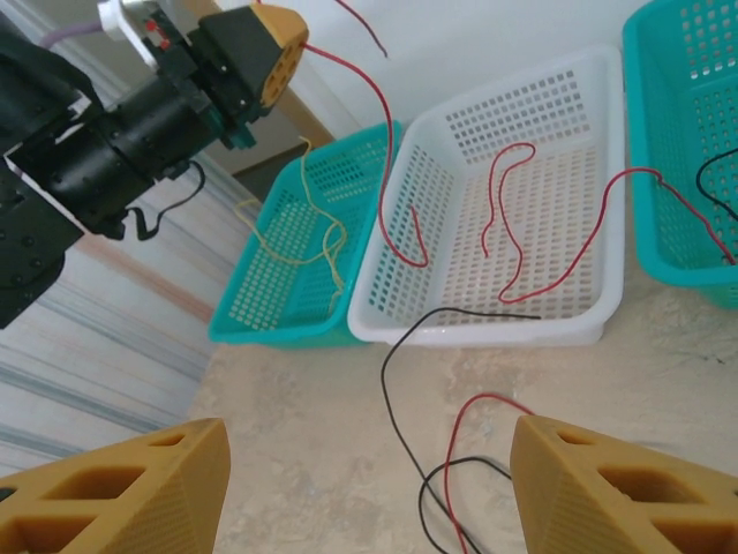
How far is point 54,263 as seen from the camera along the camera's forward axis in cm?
27.9

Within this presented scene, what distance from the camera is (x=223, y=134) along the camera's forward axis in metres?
0.319

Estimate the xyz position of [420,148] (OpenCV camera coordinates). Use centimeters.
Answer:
(7.3, -17.1, 61.6)

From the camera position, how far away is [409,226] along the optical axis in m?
0.570

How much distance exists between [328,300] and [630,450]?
62.4cm

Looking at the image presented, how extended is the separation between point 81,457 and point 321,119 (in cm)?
82.6

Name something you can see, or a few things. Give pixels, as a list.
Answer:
- black cable [383, 377]

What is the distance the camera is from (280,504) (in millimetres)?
540

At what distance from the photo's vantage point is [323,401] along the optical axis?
592 millimetres

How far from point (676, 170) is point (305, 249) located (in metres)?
0.544

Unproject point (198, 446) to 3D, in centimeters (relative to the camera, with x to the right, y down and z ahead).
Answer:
(-3.0, 3.1, 8.0)

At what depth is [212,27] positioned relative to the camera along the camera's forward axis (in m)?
0.290

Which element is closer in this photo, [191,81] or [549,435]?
[549,435]

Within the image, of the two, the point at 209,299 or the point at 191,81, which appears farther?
the point at 209,299

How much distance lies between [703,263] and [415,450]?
32.1 centimetres

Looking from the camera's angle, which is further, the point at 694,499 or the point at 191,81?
the point at 191,81

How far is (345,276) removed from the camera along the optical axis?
2.301 ft

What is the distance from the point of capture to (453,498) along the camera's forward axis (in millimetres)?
423
